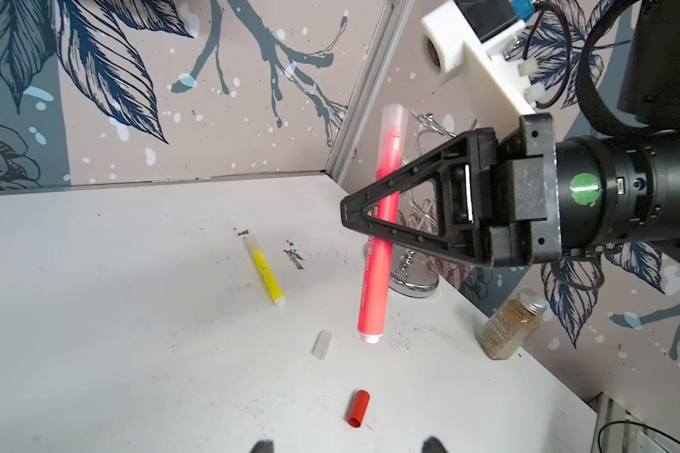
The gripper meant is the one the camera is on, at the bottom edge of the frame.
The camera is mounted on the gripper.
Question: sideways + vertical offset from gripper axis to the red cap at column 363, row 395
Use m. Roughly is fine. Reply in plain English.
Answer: The in-plane displacement from the gripper axis to the red cap at column 363, row 395 amounts to 0.02 meters to the right and 0.24 meters down.

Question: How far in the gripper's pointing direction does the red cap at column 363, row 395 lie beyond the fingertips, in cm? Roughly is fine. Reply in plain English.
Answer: Counting only the direction the gripper points, the red cap at column 363, row 395 is ahead of the jaw tips by 23 centimeters.

